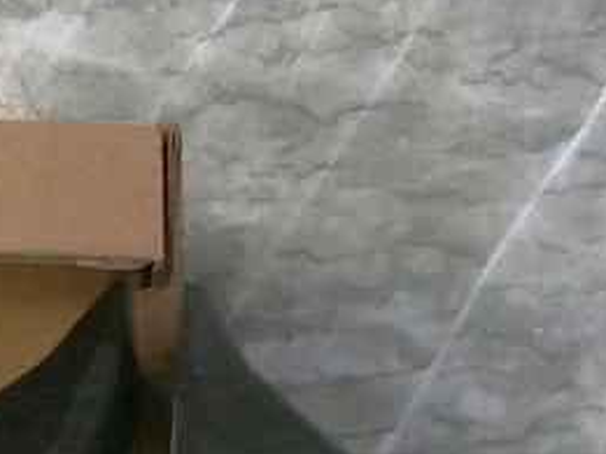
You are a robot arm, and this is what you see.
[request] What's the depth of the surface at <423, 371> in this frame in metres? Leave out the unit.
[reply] 0.189
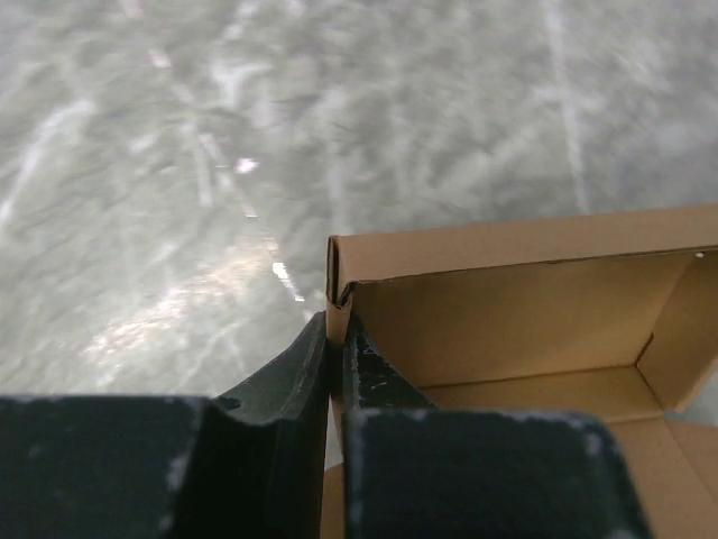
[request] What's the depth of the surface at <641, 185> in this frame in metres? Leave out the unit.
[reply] 0.190
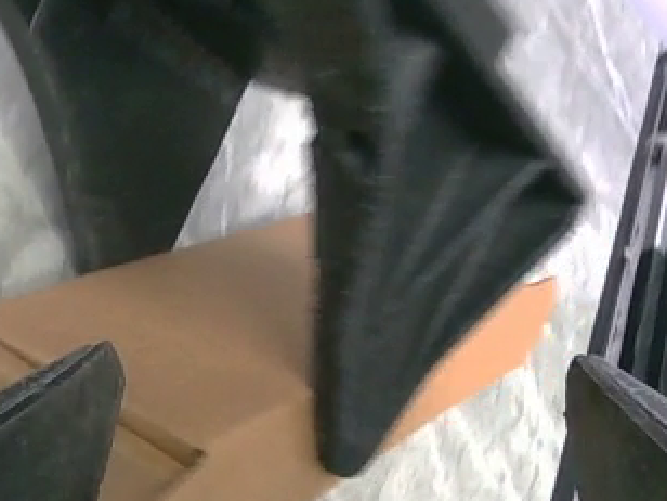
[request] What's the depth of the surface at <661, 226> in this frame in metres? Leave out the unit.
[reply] 0.507
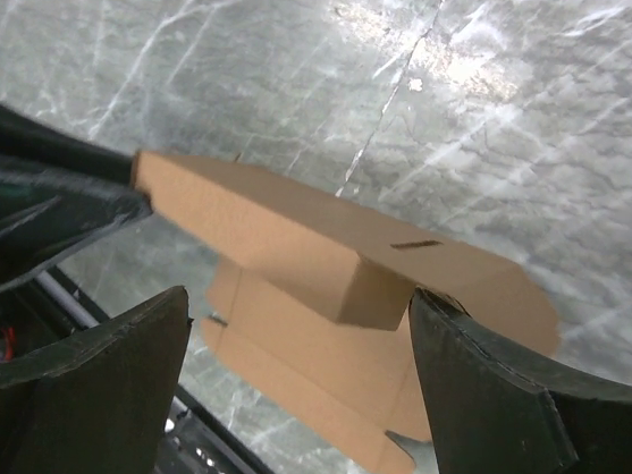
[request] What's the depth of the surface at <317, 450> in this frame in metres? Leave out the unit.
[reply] 0.279
